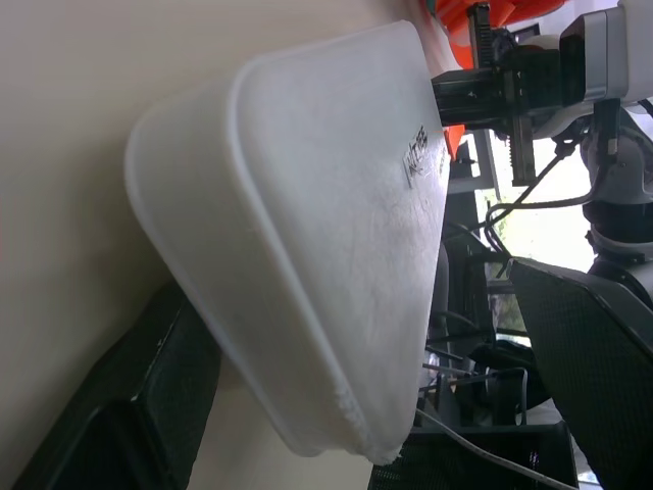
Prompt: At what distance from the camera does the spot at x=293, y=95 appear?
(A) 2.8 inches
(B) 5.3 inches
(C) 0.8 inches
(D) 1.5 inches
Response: (A) 2.8 inches

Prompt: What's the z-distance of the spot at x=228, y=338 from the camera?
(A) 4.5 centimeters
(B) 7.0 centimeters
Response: (B) 7.0 centimeters

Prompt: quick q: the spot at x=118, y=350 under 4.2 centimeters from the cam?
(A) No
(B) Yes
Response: (A) No

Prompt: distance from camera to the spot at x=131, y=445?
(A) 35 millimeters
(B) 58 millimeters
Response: (B) 58 millimeters

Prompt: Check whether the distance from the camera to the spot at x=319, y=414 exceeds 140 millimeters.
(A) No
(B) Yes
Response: (A) No

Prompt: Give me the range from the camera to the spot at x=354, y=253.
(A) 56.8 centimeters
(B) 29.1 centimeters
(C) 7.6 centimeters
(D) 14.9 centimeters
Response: (C) 7.6 centimeters

